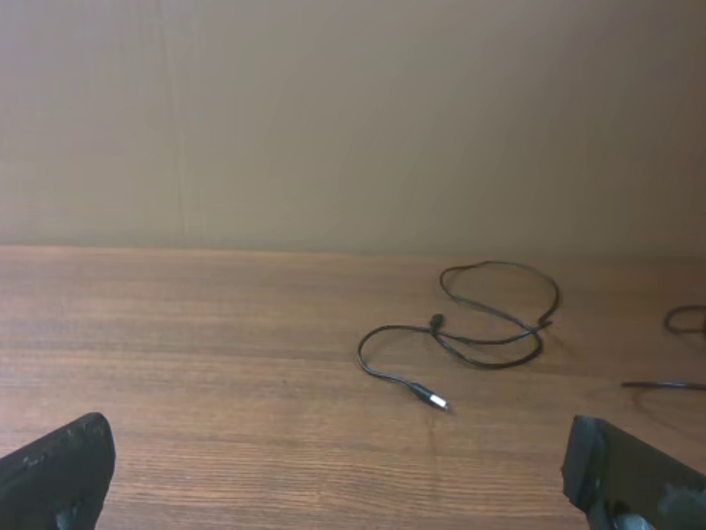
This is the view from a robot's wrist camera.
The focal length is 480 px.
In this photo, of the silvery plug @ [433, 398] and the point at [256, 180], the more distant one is the point at [256, 180].
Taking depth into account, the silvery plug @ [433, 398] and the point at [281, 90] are 39cm apart.
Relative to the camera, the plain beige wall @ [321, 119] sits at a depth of 57cm.
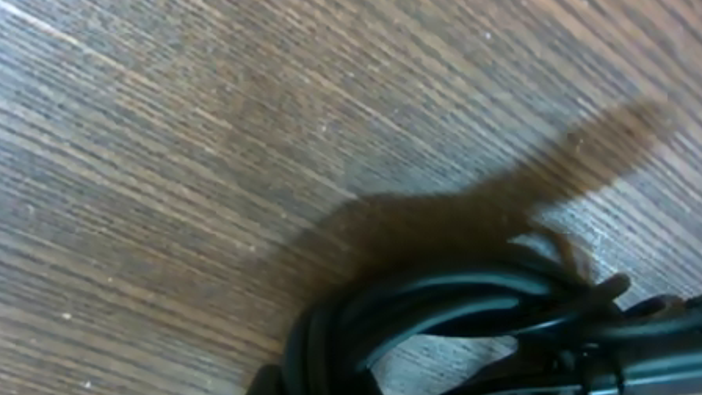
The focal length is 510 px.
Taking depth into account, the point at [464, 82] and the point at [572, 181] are 3cm apart.
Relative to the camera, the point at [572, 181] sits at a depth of 11cm.
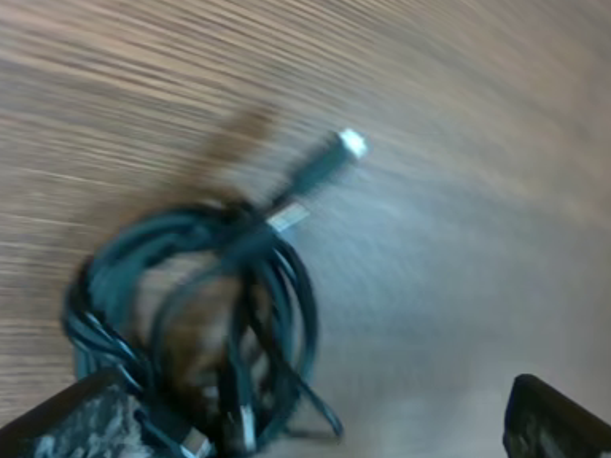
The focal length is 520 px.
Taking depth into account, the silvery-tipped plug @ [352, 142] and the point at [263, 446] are 13cm apart.
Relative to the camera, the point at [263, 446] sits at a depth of 22cm.
